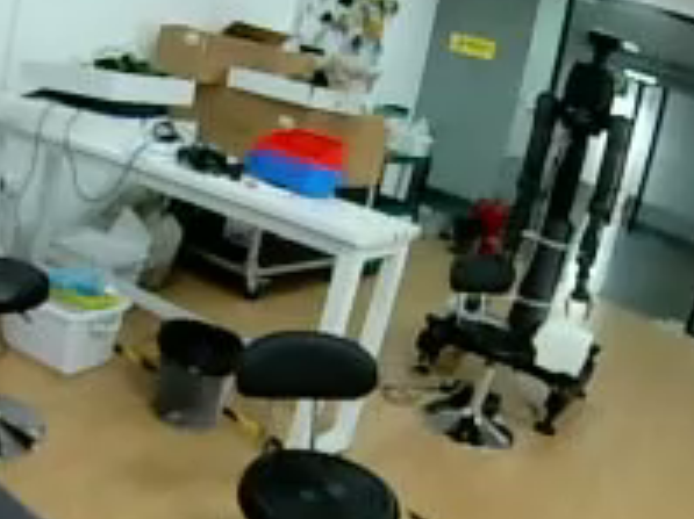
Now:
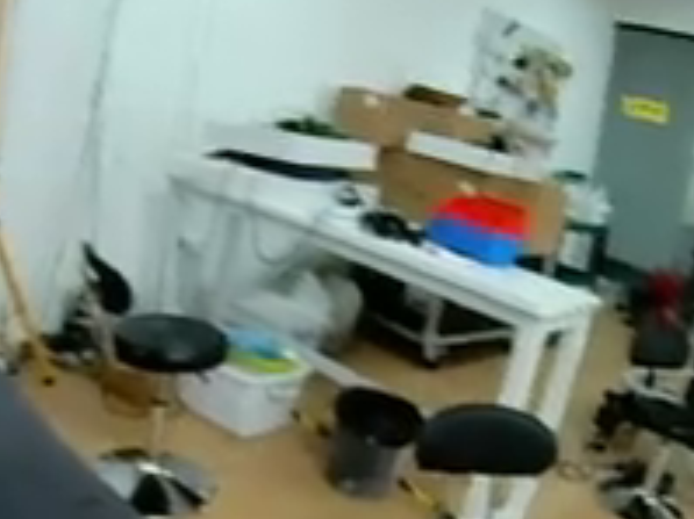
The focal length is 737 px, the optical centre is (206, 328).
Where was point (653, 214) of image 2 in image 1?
[476, 145]
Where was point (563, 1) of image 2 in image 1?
out of view
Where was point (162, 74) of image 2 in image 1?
out of view
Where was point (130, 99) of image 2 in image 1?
out of view
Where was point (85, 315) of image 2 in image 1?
out of view
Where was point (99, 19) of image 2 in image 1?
out of view
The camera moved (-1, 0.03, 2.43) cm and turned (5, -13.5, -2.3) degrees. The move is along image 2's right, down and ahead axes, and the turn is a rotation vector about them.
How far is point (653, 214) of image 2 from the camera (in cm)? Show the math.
Match in image 1: (476, 145)
Lens distortion: too large to triangulate
Depth by eye ~ 441.4 cm
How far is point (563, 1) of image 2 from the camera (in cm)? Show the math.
Match in image 1: out of view, so can't triangulate
Depth by eye ~ 394.9 cm
